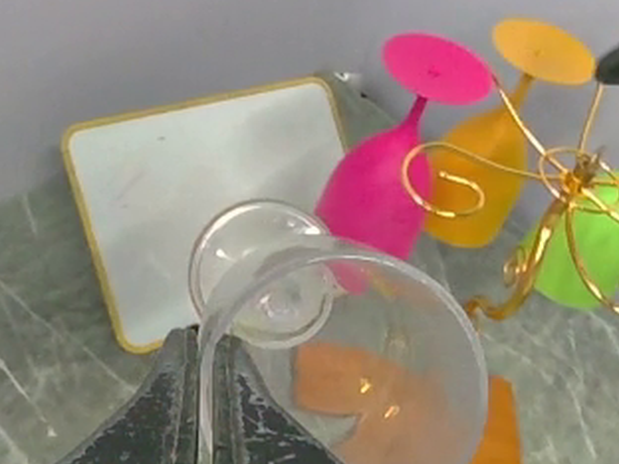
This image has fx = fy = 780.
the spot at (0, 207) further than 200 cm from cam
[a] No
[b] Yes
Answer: a
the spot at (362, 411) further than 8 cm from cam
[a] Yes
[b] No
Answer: a
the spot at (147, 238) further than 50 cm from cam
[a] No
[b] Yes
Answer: b
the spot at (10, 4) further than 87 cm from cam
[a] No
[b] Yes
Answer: a
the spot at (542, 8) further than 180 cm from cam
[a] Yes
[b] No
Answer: b
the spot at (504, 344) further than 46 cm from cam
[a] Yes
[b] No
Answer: a
